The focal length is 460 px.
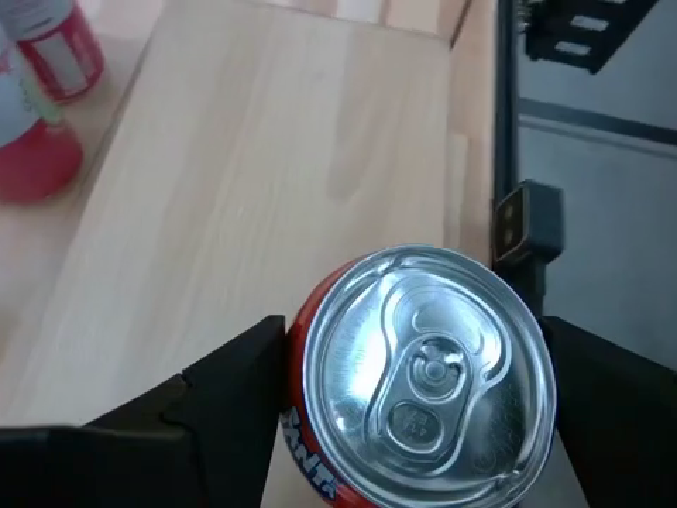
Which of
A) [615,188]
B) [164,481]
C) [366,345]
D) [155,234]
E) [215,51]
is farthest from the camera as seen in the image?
[615,188]

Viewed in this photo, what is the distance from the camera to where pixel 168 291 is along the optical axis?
24.0cm

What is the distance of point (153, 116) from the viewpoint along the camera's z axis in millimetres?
284

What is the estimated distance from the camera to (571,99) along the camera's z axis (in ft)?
5.263

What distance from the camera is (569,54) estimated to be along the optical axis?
2.120 feet

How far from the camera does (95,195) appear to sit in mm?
257

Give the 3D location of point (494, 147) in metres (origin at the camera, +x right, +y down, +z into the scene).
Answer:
(0.126, -0.086, 0.360)

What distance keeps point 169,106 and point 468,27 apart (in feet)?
0.939

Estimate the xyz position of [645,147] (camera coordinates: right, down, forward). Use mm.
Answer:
(1096, -381, 1550)

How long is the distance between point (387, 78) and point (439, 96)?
39 millimetres

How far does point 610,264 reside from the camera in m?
1.316

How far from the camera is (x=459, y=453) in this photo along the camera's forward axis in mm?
91

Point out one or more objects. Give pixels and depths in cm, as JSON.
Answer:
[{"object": "orange can", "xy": [418, 381], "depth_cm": 9.5}]

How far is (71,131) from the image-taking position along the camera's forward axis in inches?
11.41

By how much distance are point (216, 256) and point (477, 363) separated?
0.183 m

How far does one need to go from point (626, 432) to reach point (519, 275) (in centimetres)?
22.5

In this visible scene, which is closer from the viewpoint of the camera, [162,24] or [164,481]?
[164,481]

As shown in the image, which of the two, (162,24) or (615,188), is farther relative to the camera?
(615,188)
